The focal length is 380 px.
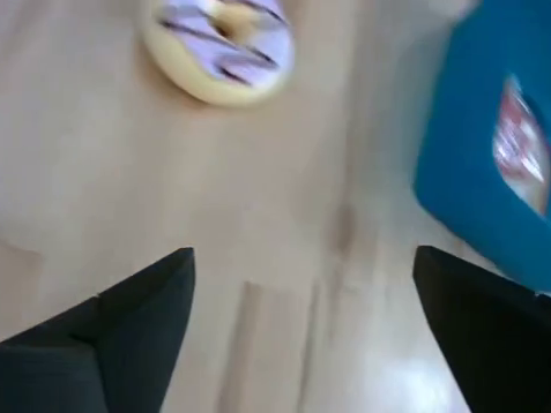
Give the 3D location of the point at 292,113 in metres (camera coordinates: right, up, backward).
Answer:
(0.011, 0.059, -0.237)

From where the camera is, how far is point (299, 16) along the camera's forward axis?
0.263 m

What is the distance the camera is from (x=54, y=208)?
0.158 meters

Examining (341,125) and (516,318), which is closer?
(516,318)

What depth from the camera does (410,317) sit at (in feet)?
0.805

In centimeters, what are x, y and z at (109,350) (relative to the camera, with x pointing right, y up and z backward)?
(-2.7, -2.3, -6.1)

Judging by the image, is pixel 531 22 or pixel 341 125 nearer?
pixel 341 125

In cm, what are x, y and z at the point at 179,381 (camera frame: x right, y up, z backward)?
(-4.2, -7.7, -16.6)

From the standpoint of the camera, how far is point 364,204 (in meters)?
0.249

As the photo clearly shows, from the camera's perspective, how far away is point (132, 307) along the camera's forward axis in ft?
0.229

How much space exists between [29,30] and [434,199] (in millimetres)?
257

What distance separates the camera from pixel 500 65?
0.850 feet

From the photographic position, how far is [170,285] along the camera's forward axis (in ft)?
0.280

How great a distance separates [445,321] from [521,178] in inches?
11.56

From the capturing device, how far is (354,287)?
0.228 metres

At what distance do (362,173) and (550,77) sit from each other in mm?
298

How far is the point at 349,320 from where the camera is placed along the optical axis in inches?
8.66

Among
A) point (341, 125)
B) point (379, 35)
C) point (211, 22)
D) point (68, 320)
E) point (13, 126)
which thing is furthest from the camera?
point (379, 35)

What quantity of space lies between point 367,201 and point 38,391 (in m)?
0.226

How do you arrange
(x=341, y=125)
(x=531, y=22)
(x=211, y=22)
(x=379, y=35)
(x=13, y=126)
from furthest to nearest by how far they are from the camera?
(x=531, y=22) → (x=379, y=35) → (x=341, y=125) → (x=211, y=22) → (x=13, y=126)

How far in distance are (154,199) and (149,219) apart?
1.0 cm

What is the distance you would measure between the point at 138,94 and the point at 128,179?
4.6 centimetres

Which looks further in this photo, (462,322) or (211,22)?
(211,22)
